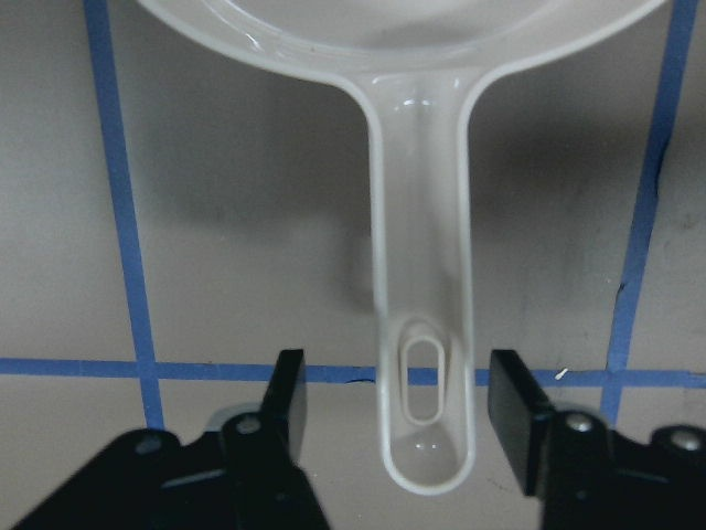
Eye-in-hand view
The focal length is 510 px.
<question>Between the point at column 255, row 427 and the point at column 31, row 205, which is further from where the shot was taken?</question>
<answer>point at column 31, row 205</answer>
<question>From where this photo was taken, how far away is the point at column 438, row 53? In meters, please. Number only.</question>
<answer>0.213</answer>
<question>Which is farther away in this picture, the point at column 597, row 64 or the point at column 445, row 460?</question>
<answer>point at column 597, row 64</answer>
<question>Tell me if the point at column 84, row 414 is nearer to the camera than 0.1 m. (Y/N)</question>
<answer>N.</answer>
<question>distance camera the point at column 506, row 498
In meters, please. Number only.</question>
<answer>0.277</answer>
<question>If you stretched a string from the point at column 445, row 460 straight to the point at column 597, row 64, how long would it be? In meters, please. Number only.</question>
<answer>0.174</answer>
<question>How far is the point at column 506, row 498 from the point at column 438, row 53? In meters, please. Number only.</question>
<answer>0.229</answer>
